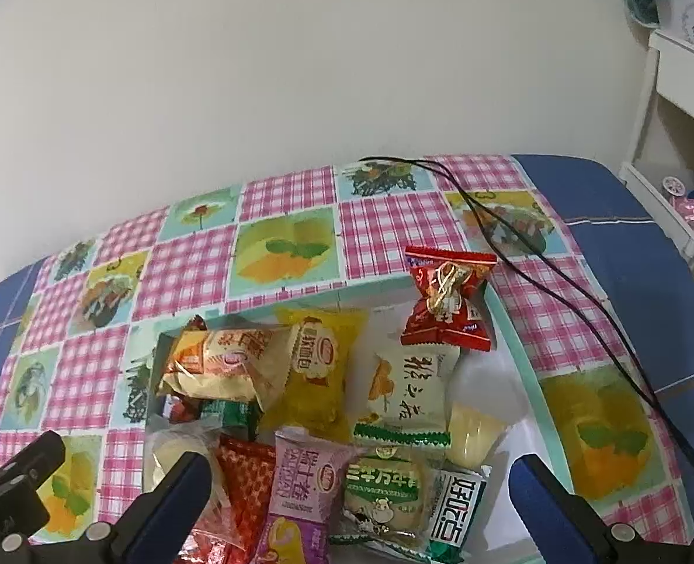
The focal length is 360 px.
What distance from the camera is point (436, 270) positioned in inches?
10.60

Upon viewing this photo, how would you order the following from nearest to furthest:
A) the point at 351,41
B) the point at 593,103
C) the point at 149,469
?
1. the point at 149,469
2. the point at 351,41
3. the point at 593,103

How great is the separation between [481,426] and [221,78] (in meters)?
0.474

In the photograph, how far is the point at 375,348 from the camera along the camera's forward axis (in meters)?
0.284

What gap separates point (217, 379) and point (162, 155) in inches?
15.22

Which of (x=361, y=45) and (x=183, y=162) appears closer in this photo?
(x=361, y=45)

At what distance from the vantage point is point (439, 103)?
1.432 feet

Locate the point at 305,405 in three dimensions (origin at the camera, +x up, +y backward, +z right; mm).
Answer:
(-78, -218, -27)

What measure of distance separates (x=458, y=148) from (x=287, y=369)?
1.345ft

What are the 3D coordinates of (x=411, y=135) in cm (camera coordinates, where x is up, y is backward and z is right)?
(20.7, -46.7, 8.6)

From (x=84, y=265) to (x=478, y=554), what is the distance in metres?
0.594

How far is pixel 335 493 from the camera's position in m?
0.180

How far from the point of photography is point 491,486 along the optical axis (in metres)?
0.197

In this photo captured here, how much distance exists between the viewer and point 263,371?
21.4 cm

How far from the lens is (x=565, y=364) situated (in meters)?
0.251

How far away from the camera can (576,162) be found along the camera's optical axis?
1.528ft

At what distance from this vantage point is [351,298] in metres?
0.303

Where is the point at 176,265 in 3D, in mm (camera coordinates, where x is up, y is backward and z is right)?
(27, -393, -201)

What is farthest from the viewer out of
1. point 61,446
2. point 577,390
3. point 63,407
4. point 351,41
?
point 351,41

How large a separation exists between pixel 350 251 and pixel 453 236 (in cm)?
10.6

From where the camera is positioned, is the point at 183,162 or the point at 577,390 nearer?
the point at 577,390

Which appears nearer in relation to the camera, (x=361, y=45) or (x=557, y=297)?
(x=557, y=297)

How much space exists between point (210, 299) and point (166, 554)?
1.001 feet
